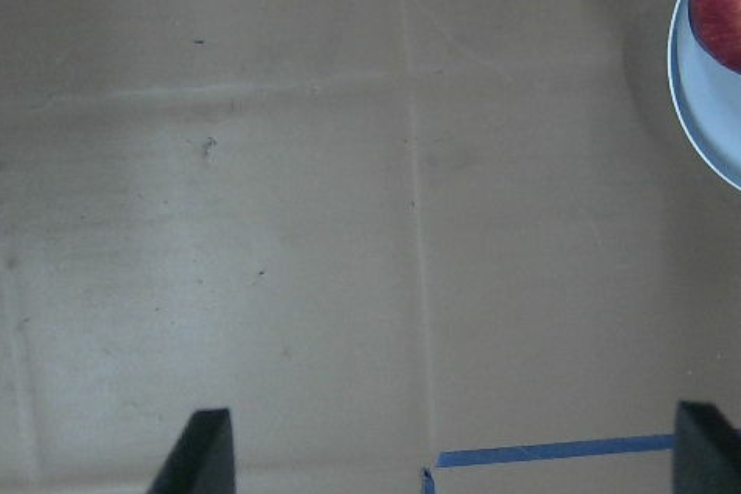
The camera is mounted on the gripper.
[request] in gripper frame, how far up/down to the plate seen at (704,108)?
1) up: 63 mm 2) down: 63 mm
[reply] 1) up: 63 mm
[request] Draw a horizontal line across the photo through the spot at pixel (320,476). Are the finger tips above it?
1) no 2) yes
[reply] 2) yes
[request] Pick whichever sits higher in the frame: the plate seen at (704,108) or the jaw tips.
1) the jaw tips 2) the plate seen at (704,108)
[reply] 2) the plate seen at (704,108)
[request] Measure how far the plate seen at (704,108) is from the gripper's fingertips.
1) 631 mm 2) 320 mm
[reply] 2) 320 mm
